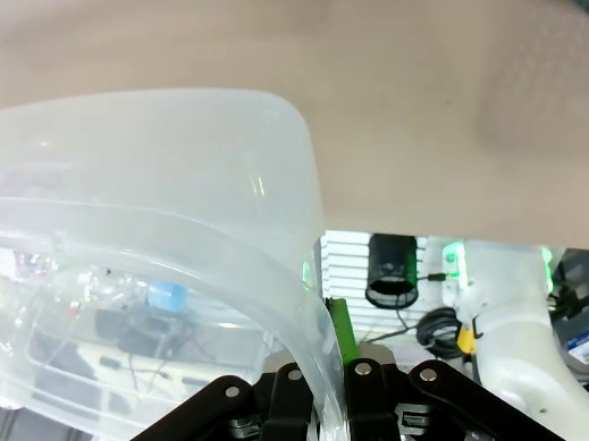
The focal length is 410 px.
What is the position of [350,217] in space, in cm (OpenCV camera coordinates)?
(5.8, -0.4, 42.5)

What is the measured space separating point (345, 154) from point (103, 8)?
0.258 m

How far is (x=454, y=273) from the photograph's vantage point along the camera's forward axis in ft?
1.948

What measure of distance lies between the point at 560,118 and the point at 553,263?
36.3 cm

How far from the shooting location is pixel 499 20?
0.840 feet

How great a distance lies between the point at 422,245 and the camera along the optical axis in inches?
24.36

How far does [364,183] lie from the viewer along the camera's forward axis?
0.391m

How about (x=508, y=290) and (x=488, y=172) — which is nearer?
(x=488, y=172)

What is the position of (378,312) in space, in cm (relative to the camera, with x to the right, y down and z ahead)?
(16.4, 18.1, 78.5)

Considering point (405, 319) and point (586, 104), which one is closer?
point (586, 104)

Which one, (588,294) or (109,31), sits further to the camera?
(588,294)

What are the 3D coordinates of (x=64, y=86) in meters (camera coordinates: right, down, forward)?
(-0.237, -0.137, 0.361)

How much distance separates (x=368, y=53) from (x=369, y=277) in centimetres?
37.6

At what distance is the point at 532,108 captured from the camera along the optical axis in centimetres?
29.9

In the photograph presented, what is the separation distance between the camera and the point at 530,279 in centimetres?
49.0

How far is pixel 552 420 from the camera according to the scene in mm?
354

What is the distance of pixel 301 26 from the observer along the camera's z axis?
29.4 centimetres

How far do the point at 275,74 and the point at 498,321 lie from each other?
1.278ft

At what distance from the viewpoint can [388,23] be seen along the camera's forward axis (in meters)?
0.279

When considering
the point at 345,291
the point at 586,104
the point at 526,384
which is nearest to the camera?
the point at 586,104

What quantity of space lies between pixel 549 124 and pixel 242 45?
27.1 centimetres

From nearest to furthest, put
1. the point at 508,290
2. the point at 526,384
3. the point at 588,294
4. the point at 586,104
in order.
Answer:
the point at 586,104 < the point at 526,384 < the point at 508,290 < the point at 588,294

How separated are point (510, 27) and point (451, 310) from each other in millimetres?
581
